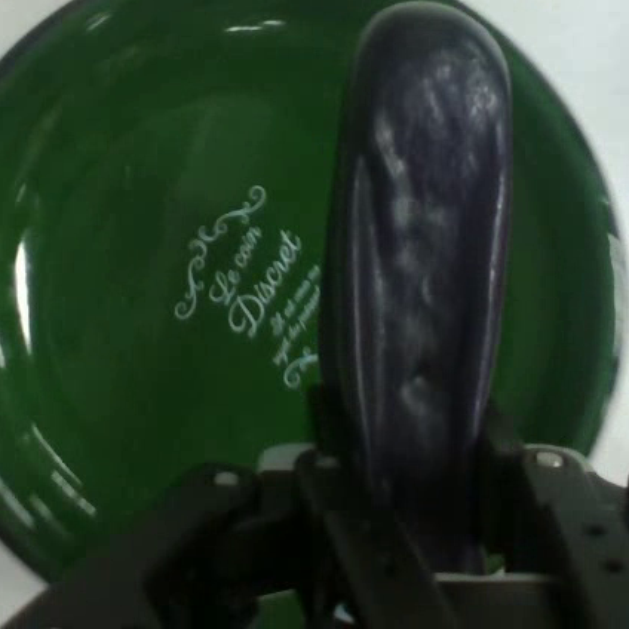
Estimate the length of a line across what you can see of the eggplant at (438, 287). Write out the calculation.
Physical span ≈ 3.2 cm
Edge pixels: (324, 278), (502, 292)
Span in the image = √((502 − 324)² + (292 − 278)²) = 179 px
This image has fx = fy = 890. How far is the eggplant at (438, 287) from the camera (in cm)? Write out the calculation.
Distance = focal length × physical span / span in the image = 890 × 3.2 / 179 = 15.9 cm
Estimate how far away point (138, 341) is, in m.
0.304
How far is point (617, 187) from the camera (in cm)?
32.0
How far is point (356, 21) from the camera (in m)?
0.304
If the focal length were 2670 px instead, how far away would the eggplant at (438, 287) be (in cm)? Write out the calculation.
Distance = focal length × physical span / span in the image = 2670 × 3.2 / 179 = 47.7 cm
